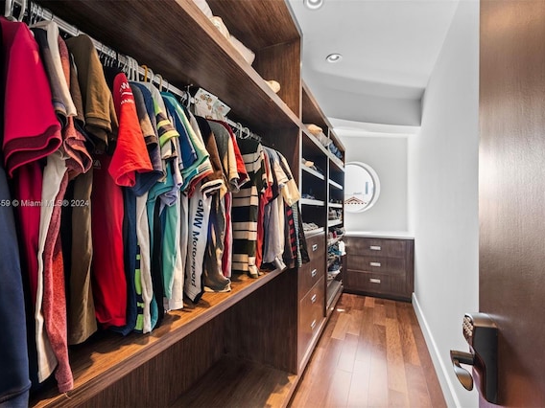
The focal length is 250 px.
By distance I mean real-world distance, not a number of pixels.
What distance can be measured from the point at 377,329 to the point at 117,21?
285 cm

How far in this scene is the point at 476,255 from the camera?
1145 mm

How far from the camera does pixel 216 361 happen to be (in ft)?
5.33

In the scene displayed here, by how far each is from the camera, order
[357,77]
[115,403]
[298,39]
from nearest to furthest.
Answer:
1. [115,403]
2. [298,39]
3. [357,77]

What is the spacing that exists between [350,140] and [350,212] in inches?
46.6

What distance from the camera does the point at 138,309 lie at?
606 mm

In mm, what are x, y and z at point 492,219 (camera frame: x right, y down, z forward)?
(434, 31, 489)

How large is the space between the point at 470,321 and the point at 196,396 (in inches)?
55.1

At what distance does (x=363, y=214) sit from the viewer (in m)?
4.05

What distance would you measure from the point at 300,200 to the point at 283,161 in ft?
1.21

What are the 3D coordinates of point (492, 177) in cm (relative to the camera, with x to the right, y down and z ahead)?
(44, -5, 49)

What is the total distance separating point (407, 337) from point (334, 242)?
3.66ft

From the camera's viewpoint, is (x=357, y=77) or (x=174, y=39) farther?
(x=357, y=77)

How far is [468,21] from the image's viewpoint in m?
1.29

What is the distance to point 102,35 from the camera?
73cm

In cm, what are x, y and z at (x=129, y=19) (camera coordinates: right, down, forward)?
(-39, -50, 67)

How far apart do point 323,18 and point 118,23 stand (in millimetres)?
1417

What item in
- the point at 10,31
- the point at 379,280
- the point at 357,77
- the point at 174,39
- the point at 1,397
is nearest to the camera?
the point at 1,397

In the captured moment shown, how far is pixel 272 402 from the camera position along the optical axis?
4.37 feet

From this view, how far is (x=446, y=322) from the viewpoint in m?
1.60

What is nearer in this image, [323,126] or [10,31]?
[10,31]

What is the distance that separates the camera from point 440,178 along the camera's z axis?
179cm
